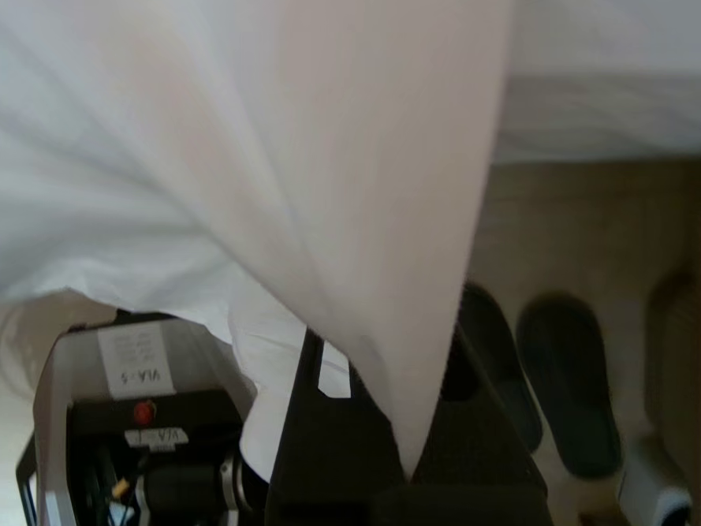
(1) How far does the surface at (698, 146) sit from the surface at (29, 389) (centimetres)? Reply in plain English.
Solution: Somewhere around 119.1 centimeters.
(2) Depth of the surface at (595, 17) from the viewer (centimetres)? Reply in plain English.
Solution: I'd estimate 23.6 centimeters.
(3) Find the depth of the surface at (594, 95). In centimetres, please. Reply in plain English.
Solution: Roughly 26.4 centimeters.
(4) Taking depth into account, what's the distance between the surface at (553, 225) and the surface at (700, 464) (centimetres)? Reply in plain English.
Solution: ~53.4 centimeters
